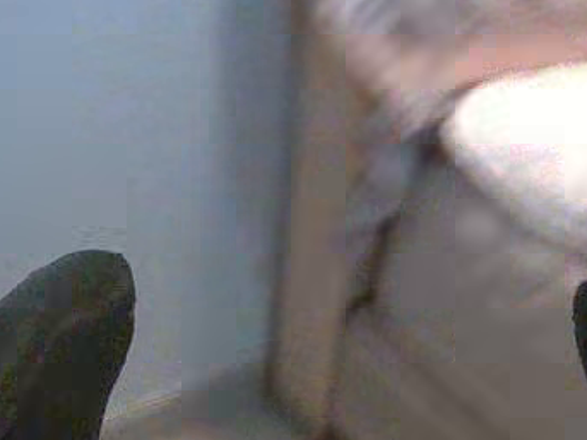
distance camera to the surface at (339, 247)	88.2 cm
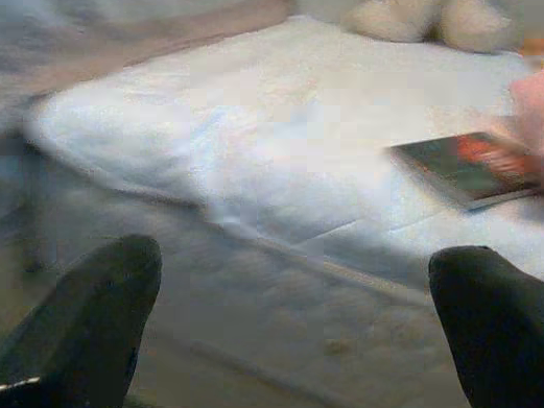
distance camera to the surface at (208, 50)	90.3 cm
